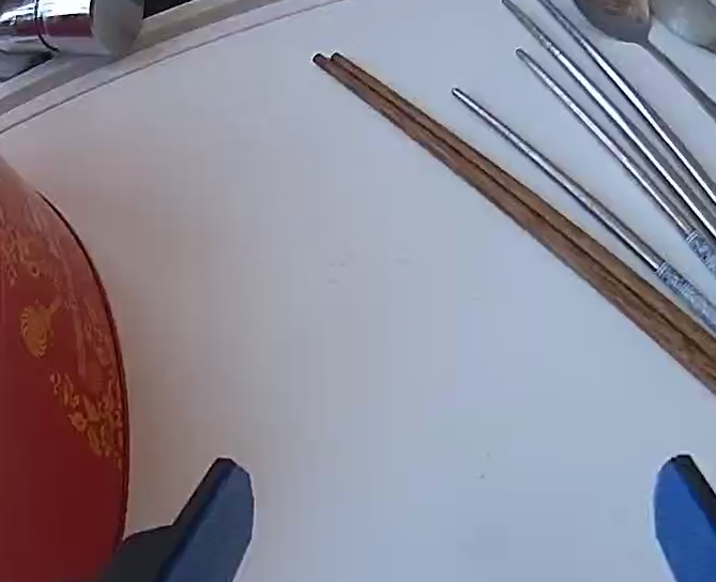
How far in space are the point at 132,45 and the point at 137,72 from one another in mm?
20

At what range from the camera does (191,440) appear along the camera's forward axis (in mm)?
201

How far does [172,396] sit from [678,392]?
162mm

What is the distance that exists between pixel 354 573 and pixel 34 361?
107 mm

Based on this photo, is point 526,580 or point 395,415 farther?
point 395,415

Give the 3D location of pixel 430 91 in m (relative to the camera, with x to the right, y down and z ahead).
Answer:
(0.027, -0.076, 0.242)

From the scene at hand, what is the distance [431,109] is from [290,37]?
0.240ft

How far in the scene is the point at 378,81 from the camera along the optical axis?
243 millimetres

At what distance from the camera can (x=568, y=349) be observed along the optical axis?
0.641 feet

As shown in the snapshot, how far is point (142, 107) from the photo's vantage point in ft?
0.85

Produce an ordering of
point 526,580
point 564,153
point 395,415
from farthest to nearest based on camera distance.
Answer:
point 564,153 → point 395,415 → point 526,580

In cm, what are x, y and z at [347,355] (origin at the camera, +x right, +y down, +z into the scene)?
(-0.3, 2.0, 20.5)

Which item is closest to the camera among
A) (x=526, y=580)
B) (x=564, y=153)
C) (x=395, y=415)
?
(x=526, y=580)

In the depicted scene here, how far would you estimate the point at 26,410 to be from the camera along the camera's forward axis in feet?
0.49

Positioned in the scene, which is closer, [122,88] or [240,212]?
[240,212]

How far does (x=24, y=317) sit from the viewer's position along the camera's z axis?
15.7 cm

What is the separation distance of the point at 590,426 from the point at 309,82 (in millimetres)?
166

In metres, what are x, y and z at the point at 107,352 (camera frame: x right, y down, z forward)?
(-0.084, 0.020, 0.206)

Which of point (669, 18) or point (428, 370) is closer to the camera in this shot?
point (428, 370)

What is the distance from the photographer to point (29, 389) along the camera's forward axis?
0.15 meters

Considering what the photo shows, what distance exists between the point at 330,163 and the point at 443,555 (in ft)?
0.46

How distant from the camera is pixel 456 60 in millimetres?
246

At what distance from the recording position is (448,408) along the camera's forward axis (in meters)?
0.19
